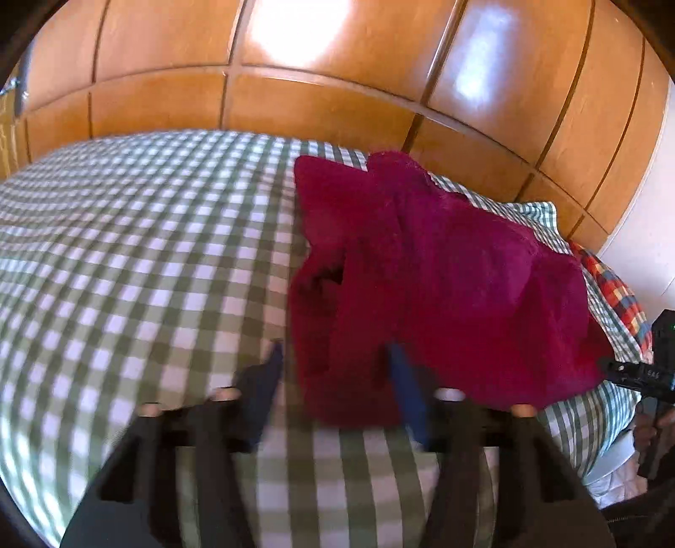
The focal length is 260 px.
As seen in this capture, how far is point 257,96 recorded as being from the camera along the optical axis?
40.5 cm

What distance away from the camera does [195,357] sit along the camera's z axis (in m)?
0.141

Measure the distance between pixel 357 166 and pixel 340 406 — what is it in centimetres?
38.1

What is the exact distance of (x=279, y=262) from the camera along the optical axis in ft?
0.719

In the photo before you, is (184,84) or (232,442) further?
(184,84)

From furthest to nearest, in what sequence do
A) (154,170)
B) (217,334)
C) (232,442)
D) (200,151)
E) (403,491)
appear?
(200,151)
(154,170)
(217,334)
(403,491)
(232,442)

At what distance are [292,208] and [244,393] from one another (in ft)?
0.773

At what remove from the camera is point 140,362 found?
0.124m

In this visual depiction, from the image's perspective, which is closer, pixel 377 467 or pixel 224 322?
pixel 377 467

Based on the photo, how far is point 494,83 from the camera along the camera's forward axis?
379mm

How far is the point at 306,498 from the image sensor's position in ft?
0.338

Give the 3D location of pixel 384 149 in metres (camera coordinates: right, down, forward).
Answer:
(0.104, -0.294, 0.523)

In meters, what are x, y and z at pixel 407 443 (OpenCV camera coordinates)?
(0.046, 0.107, 0.140)

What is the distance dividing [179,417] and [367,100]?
0.566 m

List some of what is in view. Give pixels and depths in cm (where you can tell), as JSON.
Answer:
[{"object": "green-and-white checked bed cover", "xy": [127, 253], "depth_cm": 17.6}, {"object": "dark red fleece garment", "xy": [443, 274]}]

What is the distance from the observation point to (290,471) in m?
0.112

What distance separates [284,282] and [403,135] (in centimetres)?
47.1

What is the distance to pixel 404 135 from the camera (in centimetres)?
49.5
